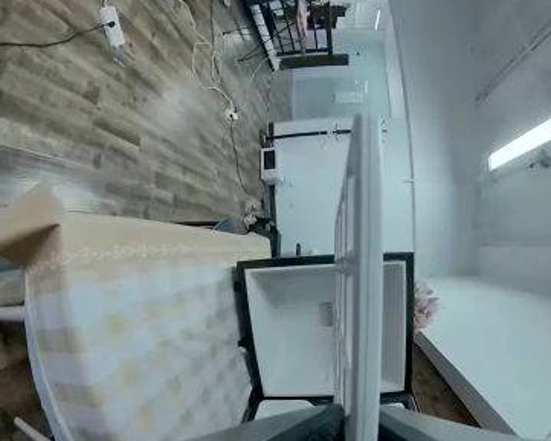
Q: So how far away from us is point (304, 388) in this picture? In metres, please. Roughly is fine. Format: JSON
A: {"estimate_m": 0.55}
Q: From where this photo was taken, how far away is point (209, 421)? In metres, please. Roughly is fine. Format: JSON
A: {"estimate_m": 0.38}
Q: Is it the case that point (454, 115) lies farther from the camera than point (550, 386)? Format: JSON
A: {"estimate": true}
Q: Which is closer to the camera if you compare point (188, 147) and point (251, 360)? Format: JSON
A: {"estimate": "point (251, 360)"}
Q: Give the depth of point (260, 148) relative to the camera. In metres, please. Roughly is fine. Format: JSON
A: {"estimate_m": 3.28}
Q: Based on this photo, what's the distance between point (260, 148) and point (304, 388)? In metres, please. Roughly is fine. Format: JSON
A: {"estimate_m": 3.10}
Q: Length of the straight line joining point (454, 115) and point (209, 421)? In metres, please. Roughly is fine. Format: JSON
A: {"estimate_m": 4.09}
